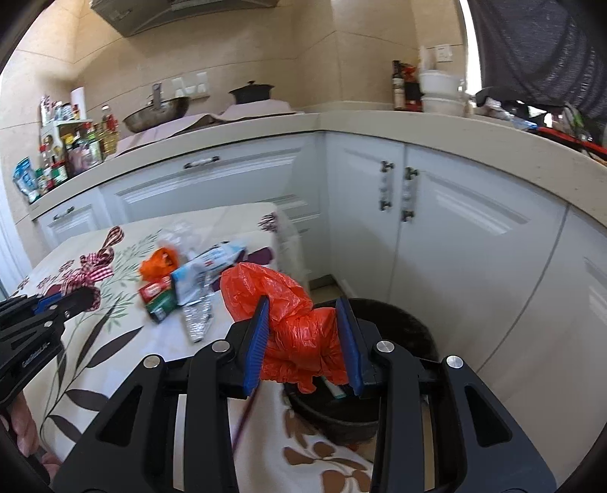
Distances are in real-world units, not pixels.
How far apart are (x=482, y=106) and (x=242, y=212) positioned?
894 mm

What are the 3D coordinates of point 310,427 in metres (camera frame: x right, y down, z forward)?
(0.009, 0.247, 0.246)

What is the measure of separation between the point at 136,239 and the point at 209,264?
0.284 m

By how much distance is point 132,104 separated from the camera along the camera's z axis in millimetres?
825

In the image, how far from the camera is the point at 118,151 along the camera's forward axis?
24.12 inches

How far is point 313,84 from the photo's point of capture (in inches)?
36.46

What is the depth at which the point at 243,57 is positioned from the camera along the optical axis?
36.30 inches

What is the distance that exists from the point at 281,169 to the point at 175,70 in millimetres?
891

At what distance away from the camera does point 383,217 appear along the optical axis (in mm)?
566

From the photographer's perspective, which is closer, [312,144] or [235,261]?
[235,261]

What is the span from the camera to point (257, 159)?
717 millimetres

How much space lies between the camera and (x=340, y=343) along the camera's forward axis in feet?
0.323

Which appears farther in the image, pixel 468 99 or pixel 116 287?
pixel 468 99

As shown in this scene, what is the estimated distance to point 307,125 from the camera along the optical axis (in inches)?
27.46

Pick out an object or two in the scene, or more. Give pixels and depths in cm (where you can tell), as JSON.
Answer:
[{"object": "black trash bin", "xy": [398, 334], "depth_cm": 41.5}, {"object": "ribbon", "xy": [95, 266]}, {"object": "orange wrapper", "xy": [159, 262], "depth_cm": 25.1}, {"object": "silver foil", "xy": [197, 315], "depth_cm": 20.4}, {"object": "crumpled orange-red plastic bag", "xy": [296, 322], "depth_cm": 11.0}, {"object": "white-blue pouch", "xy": [205, 269], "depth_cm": 24.0}]

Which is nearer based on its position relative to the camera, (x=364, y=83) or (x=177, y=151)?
(x=177, y=151)

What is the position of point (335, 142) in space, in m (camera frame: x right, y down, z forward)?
(0.098, -0.326, 0.692)
